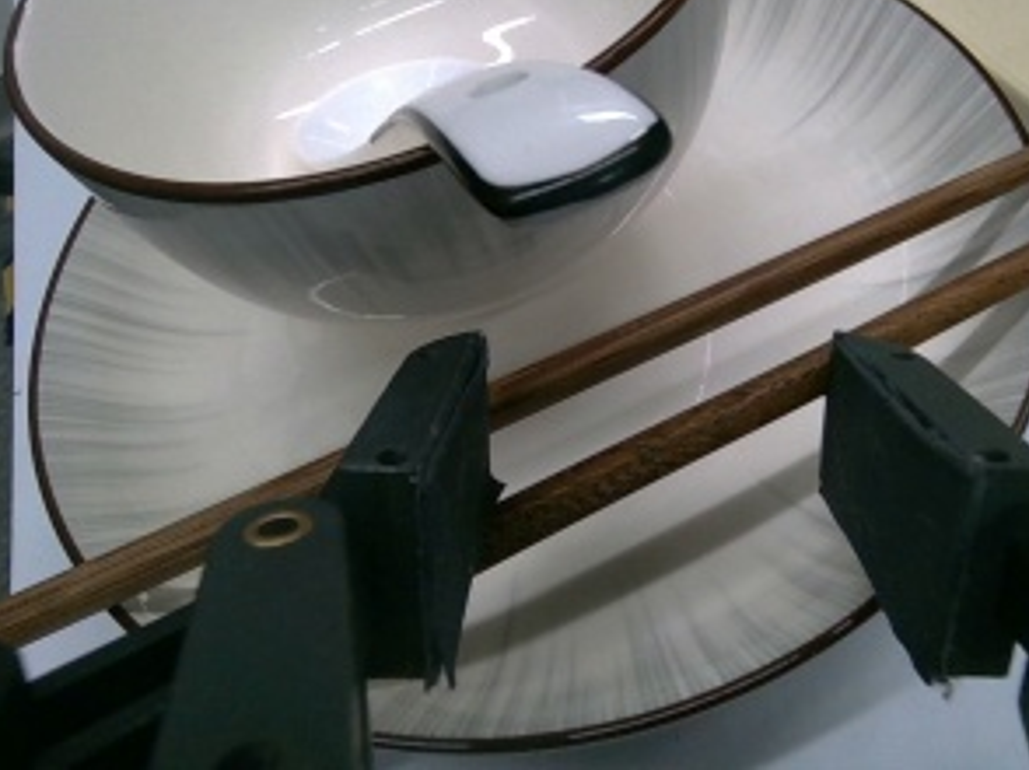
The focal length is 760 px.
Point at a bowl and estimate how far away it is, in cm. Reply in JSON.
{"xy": [222, 50], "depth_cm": 14.6}
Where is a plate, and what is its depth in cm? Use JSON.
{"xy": [197, 393], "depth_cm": 15.4}
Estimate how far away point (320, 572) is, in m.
0.060
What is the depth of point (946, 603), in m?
0.070
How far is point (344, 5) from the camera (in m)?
0.160
